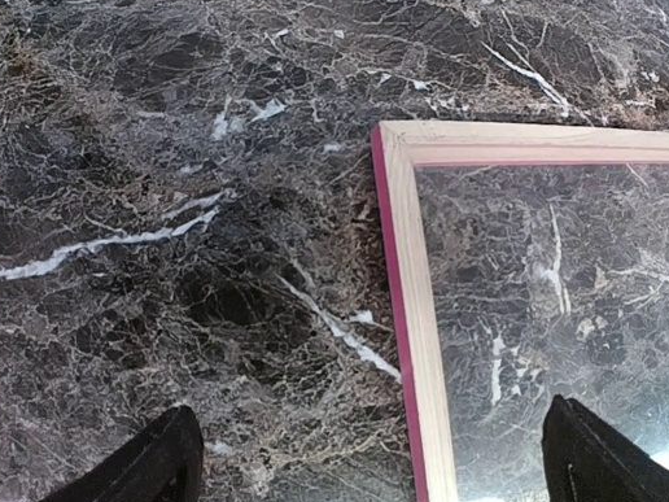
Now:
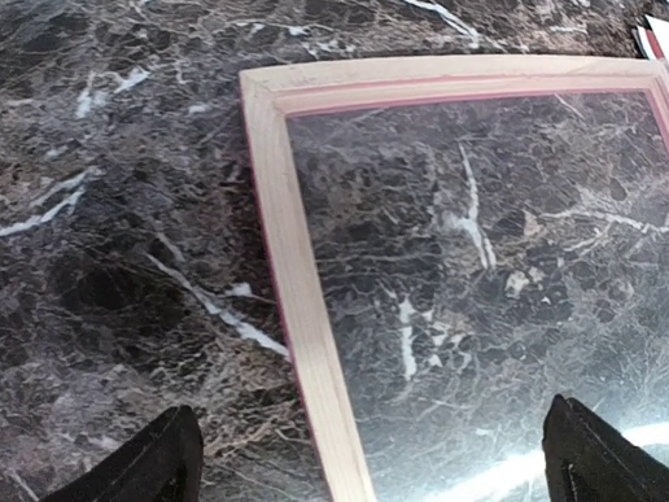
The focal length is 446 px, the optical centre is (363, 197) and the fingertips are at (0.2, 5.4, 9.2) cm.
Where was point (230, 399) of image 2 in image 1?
[344, 413]
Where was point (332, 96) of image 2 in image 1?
[454, 152]
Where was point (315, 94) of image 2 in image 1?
[441, 149]
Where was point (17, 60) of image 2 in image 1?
[148, 71]
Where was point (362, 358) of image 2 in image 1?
[459, 384]
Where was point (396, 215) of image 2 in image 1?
[496, 262]
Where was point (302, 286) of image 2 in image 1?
[422, 318]
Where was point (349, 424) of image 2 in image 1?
[448, 439]
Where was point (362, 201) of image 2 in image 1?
[470, 248]
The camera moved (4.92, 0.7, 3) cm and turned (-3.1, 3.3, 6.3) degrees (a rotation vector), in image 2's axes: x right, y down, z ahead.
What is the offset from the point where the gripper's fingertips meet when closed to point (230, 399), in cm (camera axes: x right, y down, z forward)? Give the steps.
In image 1: (344, 413)
Lens distortion: too large to triangulate
Estimated depth: about 17.9 cm
Right of the camera: about -5.9 cm
Down from the camera: about 9.0 cm
From the fingertips = (right, down, depth) - fingertips = (-5.9, 9.0, 17.9) - (0.2, 5.4, 9.2) = (-6.1, 3.6, 8.7) cm
Would closing now pinch that exact spot? no
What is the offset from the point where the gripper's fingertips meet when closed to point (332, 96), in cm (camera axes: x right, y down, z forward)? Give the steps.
In image 1: (454, 152)
Lens distortion: small
Without the rotation = (454, 152) rotated by (3.1, -3.3, -6.3) degrees = (421, 120)
Shift in x = 421 - 332 = 89 px
Pixels from centre = 421 - 363 = 58 px
Depth = (focal length * move right - pixels from centre * move ahead) / shift = (446 * 4.92 - 58 * 3) / 89 = (2194.32 - 174) / 89 = 2020.32 / 89 = 22.7 cm
Right of the camera = (x - centre x) * depth / focal length = (332 - 363) * 22.7 / 446 = -1.6 cm
Down from the camera = (y - centre y) * depth / focal length = (96 - 197) * 22.7 / 446 = -5.1 cm
From the fingertips = (right, down, depth) - fingertips = (-1.6, -5.1, 22.7) - (0.2, 5.4, 9.2) = (-1.8, -10.5, 13.5) cm
Would closing now pinch that exact spot? no
